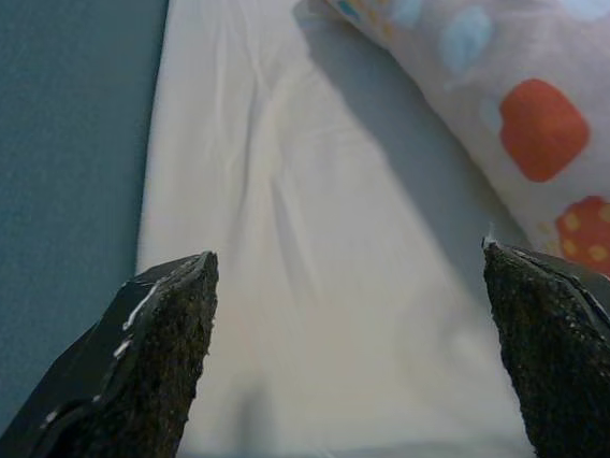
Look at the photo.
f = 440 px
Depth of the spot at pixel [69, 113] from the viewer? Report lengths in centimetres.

38 centimetres

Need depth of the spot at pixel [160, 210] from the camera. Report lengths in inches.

17 inches

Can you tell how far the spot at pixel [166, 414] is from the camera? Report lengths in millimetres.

77 millimetres

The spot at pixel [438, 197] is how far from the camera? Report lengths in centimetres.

36 centimetres

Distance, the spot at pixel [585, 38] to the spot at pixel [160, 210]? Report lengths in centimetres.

36 centimetres

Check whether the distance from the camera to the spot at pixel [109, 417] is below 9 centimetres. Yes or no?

Yes

